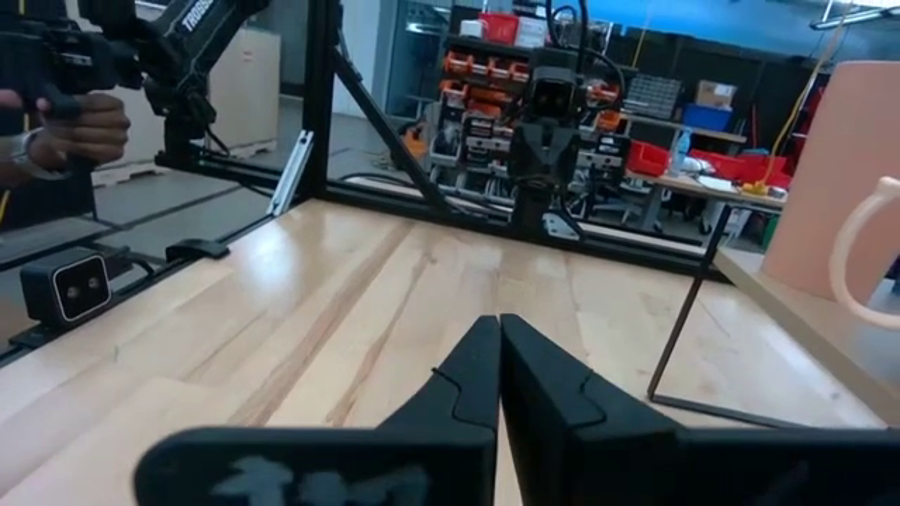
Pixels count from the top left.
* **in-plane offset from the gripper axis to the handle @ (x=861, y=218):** 6 inches right; 0 inches up
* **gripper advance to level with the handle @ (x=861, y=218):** 3 inches
